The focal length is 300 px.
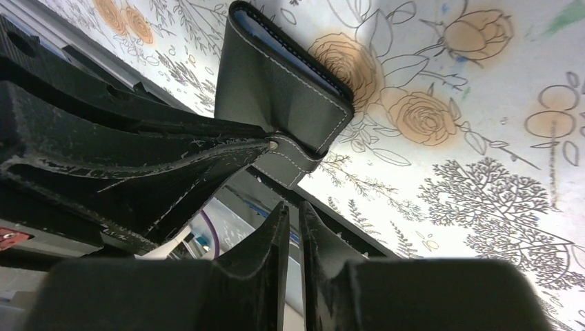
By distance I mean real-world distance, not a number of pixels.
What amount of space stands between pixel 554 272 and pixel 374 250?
11.1 centimetres

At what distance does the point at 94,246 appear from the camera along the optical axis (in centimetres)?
9.6

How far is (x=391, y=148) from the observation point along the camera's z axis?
149 mm

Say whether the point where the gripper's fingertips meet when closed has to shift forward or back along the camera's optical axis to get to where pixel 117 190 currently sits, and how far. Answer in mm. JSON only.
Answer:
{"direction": "back", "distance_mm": 37}

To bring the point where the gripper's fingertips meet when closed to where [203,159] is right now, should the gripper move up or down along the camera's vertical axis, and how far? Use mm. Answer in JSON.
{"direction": "up", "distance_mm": 22}

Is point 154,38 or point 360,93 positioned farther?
point 154,38

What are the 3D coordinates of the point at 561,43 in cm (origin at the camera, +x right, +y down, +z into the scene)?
(7.5, -3.5, 8.4)

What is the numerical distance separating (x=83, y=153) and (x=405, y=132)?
123 millimetres

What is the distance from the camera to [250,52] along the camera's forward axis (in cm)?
14.2

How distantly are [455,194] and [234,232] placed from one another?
0.363 metres

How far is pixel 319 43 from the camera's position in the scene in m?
0.134

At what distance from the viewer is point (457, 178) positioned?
13.6 cm

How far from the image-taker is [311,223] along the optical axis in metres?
0.111

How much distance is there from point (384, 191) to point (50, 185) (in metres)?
0.153

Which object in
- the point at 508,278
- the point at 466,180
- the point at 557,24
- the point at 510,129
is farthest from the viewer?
the point at 466,180

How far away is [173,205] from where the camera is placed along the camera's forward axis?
0.137m

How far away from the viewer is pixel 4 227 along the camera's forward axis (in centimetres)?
6.7

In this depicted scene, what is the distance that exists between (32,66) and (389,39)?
115mm

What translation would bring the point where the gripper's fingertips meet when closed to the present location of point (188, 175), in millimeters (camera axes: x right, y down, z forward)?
(-49, -15, -12)

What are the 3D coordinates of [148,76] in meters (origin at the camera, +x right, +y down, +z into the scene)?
(-0.135, -0.086, 0.274)

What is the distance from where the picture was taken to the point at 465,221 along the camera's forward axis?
0.496 ft

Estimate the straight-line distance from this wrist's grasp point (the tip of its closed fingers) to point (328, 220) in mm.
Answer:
105

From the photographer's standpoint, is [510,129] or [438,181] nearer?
[510,129]

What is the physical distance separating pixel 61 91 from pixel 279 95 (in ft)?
0.294

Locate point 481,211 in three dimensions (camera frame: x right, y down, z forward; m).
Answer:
(0.089, 0.020, 0.141)

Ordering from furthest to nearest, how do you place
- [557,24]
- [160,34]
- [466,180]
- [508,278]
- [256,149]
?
[160,34]
[256,149]
[466,180]
[557,24]
[508,278]

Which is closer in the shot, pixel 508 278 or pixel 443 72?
pixel 508 278
